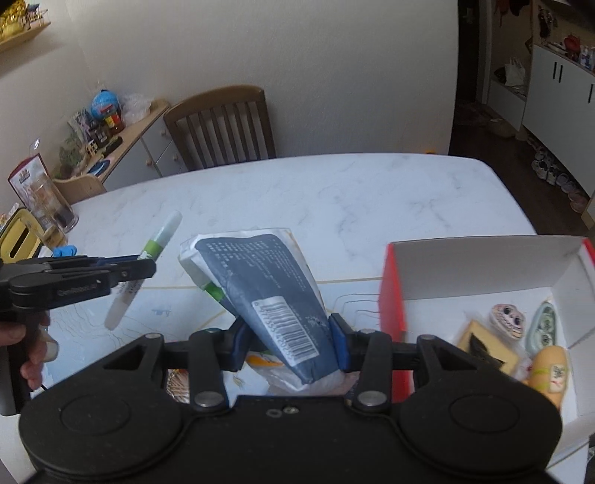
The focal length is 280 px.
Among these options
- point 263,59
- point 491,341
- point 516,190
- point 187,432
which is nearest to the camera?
point 187,432

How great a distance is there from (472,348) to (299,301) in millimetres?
205

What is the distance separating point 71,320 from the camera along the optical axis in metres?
0.381

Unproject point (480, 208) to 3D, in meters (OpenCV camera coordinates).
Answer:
(0.310, -0.076, 0.376)

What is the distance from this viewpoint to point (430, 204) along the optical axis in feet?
1.313

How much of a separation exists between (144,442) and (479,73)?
3286 millimetres

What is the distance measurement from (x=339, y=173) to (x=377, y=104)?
77.8 cm

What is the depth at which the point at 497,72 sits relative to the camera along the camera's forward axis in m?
1.675

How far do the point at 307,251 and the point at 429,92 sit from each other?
1054 millimetres

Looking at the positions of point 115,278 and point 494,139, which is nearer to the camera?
point 115,278

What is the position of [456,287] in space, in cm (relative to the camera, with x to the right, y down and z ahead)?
(19.2, 3.8, 28.1)

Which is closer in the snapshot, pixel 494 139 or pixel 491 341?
pixel 491 341

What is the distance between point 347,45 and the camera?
0.826 metres

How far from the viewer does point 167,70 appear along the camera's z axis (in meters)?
0.886

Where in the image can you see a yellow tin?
(19, 238)

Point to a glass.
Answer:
(48, 205)

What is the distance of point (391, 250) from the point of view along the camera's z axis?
23.2cm

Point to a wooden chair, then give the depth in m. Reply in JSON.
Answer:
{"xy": [223, 127], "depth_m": 1.087}

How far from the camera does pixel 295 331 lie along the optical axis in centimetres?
10.2

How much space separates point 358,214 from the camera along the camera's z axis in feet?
1.354
